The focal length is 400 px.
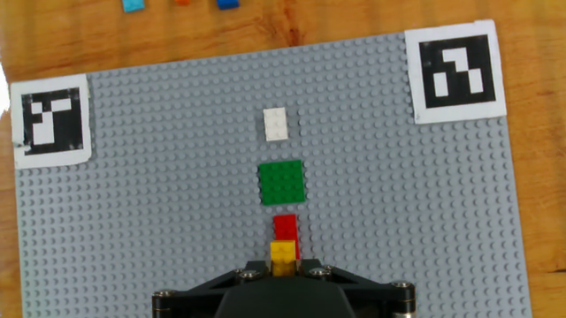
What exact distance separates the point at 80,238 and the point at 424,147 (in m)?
0.271

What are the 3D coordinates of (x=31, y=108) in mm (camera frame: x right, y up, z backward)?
(-204, 45, -320)

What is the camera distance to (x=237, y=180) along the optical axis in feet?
0.994

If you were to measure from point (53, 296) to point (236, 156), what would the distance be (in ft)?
0.591

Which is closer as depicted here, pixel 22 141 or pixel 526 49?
pixel 526 49

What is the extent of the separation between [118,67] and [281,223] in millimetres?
181

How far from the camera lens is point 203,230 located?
304 mm

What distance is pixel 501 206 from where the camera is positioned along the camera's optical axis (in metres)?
0.287

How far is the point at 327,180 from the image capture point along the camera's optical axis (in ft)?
0.976

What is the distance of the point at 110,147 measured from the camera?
315mm

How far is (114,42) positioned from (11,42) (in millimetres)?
91

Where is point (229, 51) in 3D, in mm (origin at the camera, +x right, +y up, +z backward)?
(-45, 88, -313)

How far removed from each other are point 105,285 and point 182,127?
0.444 feet

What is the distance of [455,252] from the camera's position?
0.944ft

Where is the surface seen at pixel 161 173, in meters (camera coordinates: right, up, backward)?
(-0.097, -0.007, -0.310)

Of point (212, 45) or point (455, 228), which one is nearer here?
point (455, 228)

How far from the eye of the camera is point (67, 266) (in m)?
0.313

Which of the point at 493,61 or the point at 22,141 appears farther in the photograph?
the point at 22,141

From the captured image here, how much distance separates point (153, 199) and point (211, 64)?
0.374 feet

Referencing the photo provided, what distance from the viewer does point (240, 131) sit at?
30.5 cm

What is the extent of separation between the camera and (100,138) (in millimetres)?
317
